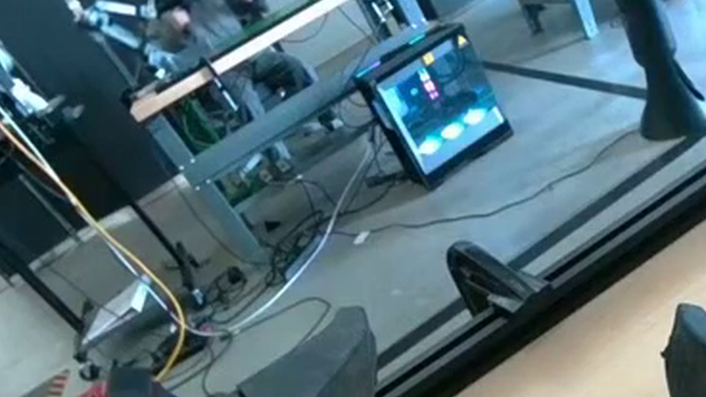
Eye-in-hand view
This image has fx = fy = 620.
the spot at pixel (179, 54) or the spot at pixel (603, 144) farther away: The spot at pixel (179, 54)
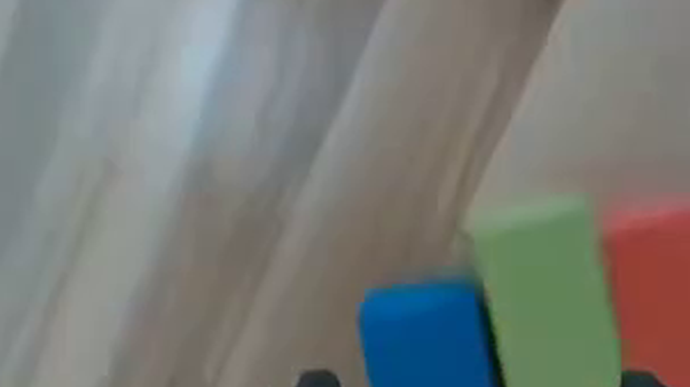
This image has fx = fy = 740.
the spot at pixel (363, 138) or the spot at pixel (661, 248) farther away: The spot at pixel (363, 138)
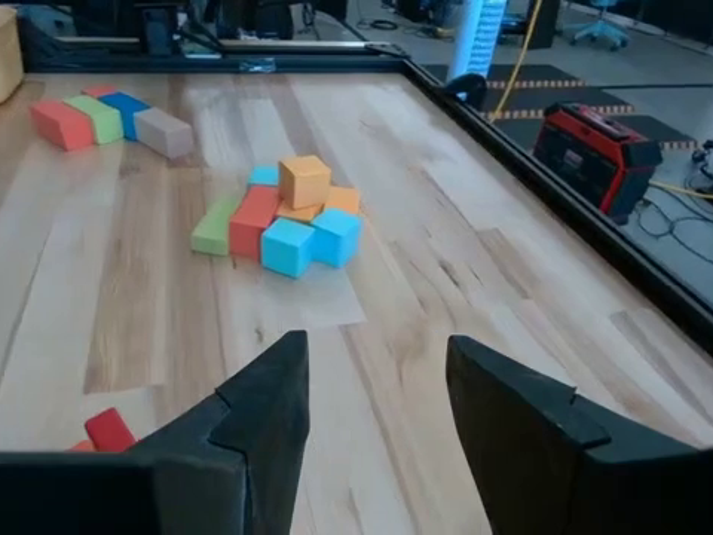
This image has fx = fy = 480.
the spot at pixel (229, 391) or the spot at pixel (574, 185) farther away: The spot at pixel (574, 185)
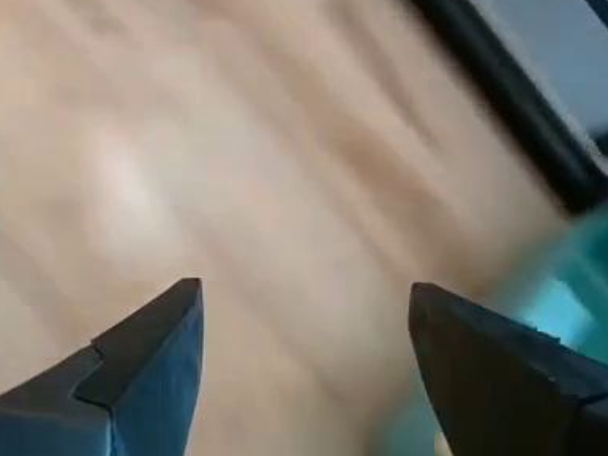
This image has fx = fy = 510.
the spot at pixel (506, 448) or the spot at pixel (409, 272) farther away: The spot at pixel (409, 272)
